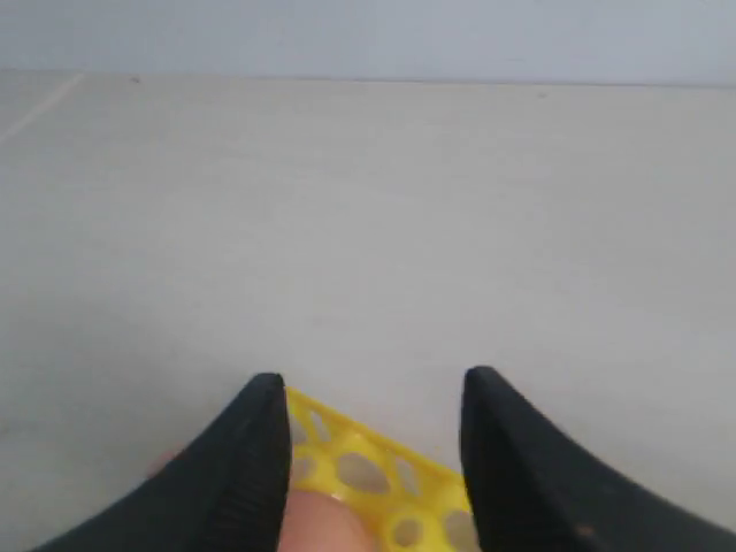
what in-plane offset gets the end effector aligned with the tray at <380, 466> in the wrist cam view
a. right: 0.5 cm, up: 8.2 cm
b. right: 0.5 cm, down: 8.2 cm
b. right: 0.5 cm, down: 8.2 cm
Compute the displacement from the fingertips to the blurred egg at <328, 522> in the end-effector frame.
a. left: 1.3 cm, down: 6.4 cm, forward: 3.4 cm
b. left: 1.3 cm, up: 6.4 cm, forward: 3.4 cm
a. left: 1.3 cm, down: 6.4 cm, forward: 3.4 cm
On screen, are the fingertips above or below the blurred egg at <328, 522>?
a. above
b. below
a. above
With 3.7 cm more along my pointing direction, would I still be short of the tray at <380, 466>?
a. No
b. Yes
b. Yes
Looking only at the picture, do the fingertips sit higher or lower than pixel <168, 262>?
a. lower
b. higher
a. lower
